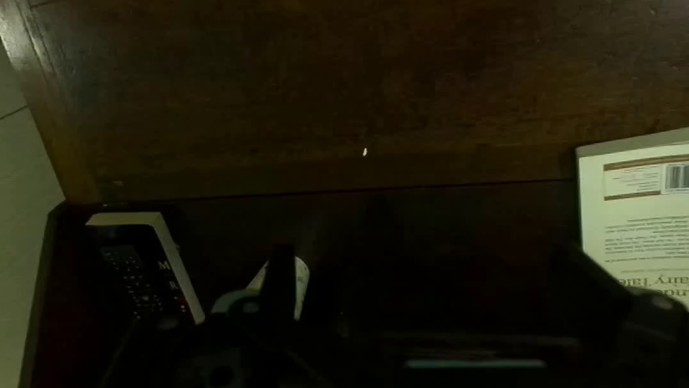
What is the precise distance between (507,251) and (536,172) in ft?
0.332

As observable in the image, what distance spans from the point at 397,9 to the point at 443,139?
0.132 m

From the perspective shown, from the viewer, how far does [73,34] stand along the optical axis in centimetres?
50.4

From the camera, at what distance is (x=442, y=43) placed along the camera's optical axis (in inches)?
16.85

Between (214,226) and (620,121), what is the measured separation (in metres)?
0.463

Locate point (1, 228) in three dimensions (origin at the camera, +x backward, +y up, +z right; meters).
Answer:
(-0.779, -0.058, -0.579)

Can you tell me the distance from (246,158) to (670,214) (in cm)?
42.8

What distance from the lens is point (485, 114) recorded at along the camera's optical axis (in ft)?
1.484

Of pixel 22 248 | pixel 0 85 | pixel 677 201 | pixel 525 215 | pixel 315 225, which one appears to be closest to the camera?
pixel 677 201

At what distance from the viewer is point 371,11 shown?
42.7 cm

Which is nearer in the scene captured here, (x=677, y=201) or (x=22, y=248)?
(x=677, y=201)

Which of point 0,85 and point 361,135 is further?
point 0,85

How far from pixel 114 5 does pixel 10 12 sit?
13.3 cm

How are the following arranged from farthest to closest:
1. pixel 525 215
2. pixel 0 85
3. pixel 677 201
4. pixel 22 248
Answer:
pixel 22 248 → pixel 0 85 → pixel 525 215 → pixel 677 201

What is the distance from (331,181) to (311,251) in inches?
4.26

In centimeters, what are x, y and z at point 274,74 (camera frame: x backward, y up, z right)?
(-47.8, 12.1, -7.1)

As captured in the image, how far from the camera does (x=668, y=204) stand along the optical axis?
0.433 m

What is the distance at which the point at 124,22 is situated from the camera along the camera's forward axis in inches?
19.07

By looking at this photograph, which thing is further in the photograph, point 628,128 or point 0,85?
point 0,85

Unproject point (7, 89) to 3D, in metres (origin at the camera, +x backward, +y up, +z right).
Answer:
(-0.769, 0.173, -0.558)

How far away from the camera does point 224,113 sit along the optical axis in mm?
513

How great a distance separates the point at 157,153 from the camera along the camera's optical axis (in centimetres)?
56.1

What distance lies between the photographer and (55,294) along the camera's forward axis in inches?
24.28
